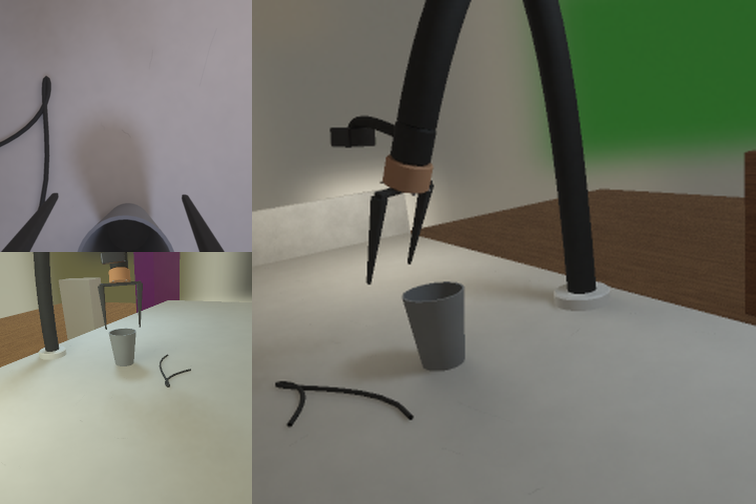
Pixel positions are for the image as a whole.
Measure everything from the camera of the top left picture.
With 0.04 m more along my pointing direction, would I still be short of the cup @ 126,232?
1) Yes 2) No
1)
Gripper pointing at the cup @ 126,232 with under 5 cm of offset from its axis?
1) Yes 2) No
2)
